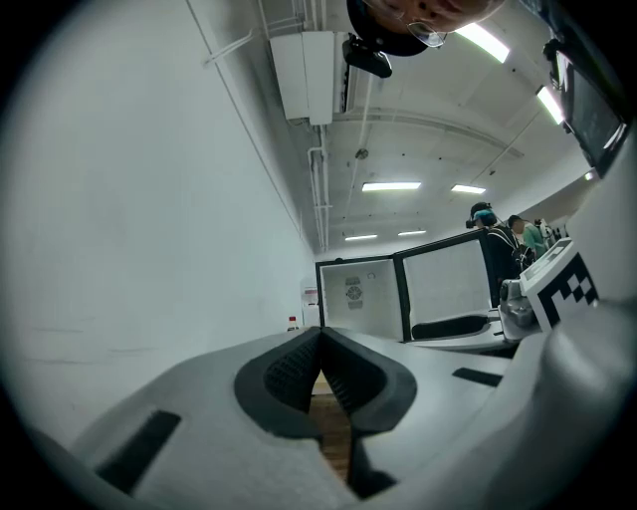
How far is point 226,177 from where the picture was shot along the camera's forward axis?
0.633 m

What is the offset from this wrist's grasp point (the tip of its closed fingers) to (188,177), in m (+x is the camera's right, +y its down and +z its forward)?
(-0.464, -0.326, 0.289)

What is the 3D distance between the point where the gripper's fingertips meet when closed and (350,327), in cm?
85.5

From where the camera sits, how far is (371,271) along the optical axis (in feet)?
2.969

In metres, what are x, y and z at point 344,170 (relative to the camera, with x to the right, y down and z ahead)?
(0.523, -1.634, 2.674)

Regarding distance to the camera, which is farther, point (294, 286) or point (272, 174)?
point (294, 286)

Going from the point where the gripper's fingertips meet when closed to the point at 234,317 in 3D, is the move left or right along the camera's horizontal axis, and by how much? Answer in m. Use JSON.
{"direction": "left", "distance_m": 0.397}

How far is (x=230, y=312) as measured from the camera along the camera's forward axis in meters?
0.599

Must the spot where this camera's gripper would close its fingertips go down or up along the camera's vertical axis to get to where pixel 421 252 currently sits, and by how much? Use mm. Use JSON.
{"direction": "up", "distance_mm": 64}

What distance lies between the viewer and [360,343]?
81 mm

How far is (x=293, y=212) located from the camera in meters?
2.173

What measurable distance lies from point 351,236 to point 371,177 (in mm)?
2117

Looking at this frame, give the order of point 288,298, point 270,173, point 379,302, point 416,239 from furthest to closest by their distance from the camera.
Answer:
1. point 416,239
2. point 288,298
3. point 270,173
4. point 379,302

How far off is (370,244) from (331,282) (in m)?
4.061

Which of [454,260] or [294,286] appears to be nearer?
[454,260]

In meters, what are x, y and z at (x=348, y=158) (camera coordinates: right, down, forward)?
(0.552, -1.715, 2.390)

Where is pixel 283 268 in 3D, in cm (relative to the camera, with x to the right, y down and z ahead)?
(-35.4, 13.8, 150.7)

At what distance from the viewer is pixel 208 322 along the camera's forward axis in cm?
45.4

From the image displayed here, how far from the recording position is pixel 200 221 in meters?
0.473

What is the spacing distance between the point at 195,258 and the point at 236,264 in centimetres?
26.4

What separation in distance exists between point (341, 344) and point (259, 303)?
945mm

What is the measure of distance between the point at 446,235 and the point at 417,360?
237.33 inches

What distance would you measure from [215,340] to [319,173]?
233.8 cm

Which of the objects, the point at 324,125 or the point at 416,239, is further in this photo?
the point at 416,239

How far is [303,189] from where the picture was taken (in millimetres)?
2906

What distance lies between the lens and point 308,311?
7.325 feet

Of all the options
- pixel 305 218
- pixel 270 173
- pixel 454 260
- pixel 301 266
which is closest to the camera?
pixel 454 260
